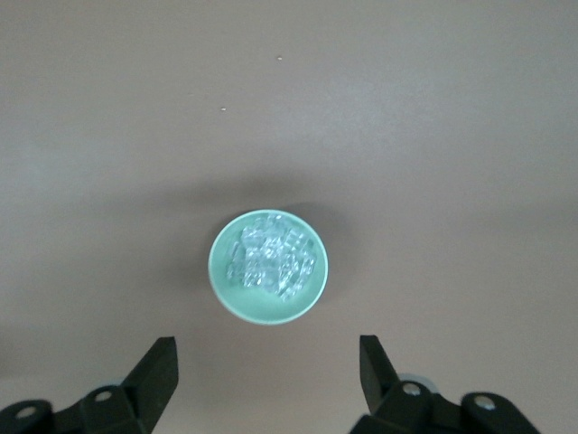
The pale green bowl seen at [257, 306] is roughly 14 cm across.
The ice seen at [274, 259] appears at a camera distance of 42 cm.
The pale green bowl seen at [257, 306] sits 43 cm from the camera.
